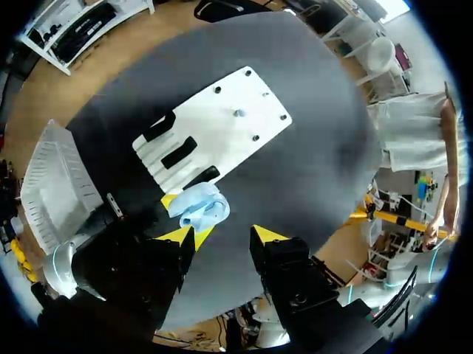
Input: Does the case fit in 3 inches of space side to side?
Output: yes
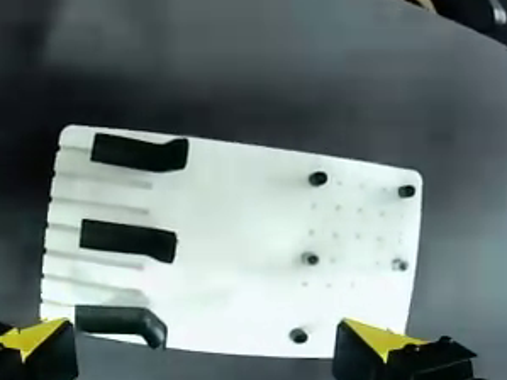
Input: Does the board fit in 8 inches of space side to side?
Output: yes
